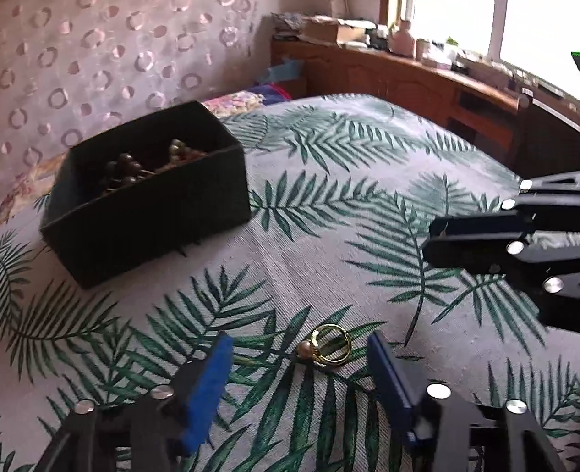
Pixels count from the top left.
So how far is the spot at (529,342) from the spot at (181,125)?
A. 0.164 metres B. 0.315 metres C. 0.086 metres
B

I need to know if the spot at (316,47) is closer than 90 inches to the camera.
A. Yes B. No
A

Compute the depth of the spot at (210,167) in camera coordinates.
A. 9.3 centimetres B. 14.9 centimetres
B

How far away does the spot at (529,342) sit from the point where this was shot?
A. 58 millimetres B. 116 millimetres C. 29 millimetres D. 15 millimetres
B

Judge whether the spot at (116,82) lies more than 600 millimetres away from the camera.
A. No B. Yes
B

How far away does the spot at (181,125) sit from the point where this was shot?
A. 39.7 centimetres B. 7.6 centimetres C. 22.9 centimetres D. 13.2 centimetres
C

